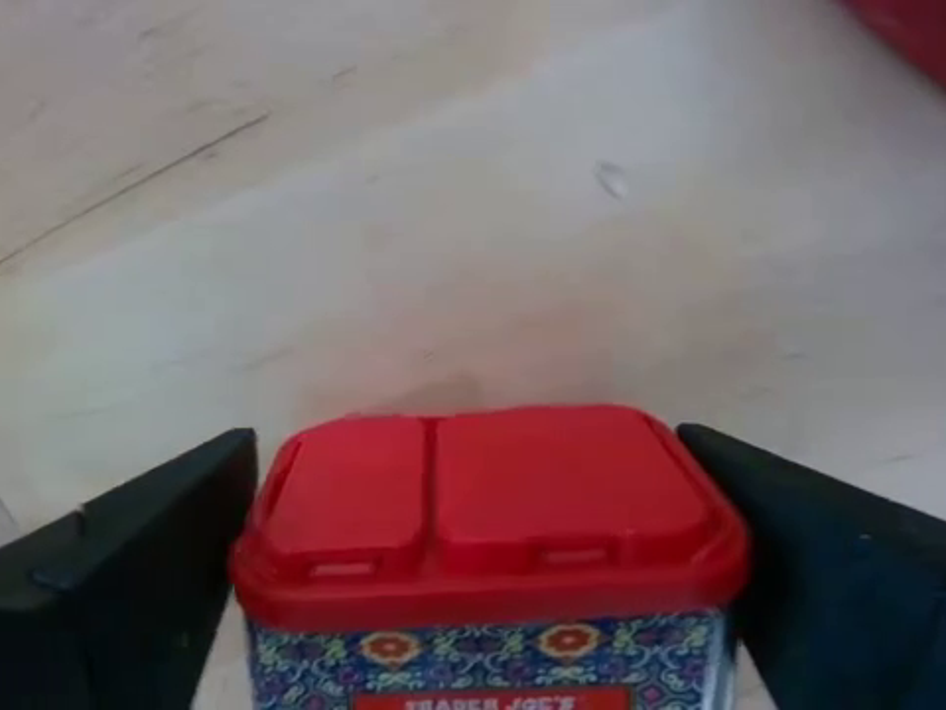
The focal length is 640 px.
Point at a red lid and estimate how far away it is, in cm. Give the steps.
Position in the image: (539, 513)
Endpoints: (246, 530), (726, 503)
Apparent size = √((726 - 246)² + (530 - 503)²) = 481 px
Actual size ≈ 6.4 cm
Depth = focal length · actual size / apparent size = 640 · 6.4 / 481 = 8.5 cm
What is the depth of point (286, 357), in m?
0.12
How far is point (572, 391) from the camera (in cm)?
11.6
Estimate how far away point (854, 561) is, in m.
0.07
